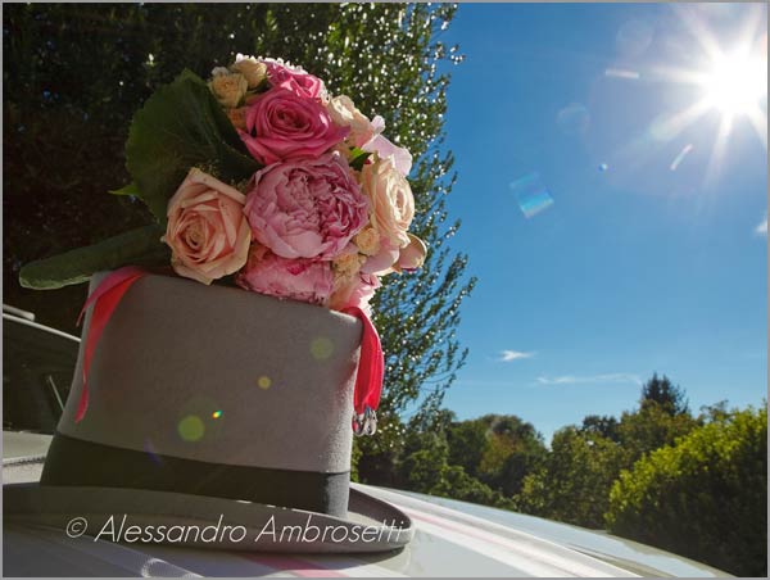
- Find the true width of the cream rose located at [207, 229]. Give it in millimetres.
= 53
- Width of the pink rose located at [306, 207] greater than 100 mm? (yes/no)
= No
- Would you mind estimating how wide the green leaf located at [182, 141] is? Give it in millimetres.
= 76
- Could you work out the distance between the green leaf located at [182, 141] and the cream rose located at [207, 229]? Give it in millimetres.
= 67
